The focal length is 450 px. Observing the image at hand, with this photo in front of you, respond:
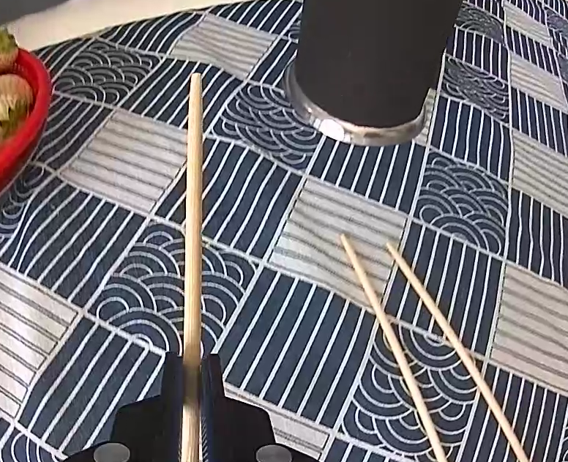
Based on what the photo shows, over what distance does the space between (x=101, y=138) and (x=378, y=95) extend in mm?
197

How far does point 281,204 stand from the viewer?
0.280 metres

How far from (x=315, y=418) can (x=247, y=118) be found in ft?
0.679

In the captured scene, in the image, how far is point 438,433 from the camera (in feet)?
0.729

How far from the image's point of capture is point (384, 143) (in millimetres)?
327

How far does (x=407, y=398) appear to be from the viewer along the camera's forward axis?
0.756ft

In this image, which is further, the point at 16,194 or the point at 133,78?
the point at 133,78

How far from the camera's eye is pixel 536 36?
1.603 feet

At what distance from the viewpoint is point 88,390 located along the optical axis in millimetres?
207

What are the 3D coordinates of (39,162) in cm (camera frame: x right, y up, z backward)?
(-16.5, 5.0, -27.4)

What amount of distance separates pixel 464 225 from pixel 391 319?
9.5 centimetres

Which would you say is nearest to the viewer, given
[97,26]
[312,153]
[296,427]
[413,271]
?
[296,427]

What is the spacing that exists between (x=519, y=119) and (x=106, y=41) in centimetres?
38.6

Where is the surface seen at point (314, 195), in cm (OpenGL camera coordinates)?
(2.0, 2.3, -29.4)

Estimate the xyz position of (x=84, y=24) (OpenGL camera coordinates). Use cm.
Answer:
(-18.4, 20.7, -37.6)

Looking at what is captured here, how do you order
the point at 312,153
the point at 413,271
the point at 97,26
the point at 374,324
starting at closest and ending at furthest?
the point at 374,324
the point at 413,271
the point at 312,153
the point at 97,26

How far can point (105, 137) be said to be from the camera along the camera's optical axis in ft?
0.986

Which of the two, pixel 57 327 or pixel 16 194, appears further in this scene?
pixel 16 194

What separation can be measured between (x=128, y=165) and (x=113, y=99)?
0.239ft

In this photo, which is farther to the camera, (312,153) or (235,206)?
(312,153)

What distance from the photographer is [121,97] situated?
324 millimetres

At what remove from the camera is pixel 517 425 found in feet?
0.752

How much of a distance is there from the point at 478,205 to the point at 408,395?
0.151 meters
